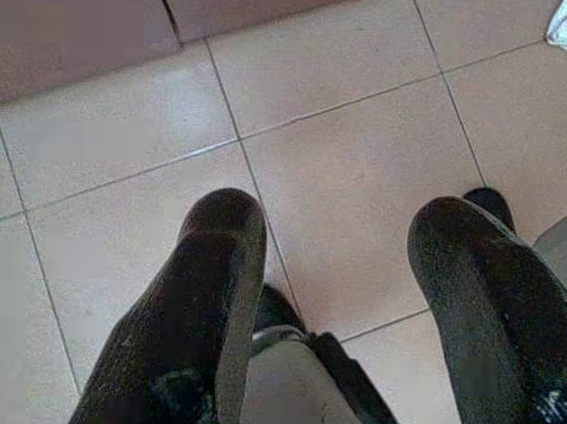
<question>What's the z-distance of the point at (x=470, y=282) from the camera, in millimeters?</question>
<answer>75 millimeters</answer>
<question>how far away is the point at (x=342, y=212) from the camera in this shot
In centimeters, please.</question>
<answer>65.1 centimeters</answer>
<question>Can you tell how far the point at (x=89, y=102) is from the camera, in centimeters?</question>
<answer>64.6 centimeters</answer>
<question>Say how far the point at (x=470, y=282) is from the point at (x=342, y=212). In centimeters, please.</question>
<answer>57.9 centimeters</answer>
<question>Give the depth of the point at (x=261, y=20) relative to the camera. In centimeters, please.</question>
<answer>63.5 centimeters</answer>
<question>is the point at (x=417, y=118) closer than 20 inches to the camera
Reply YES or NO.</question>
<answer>NO</answer>
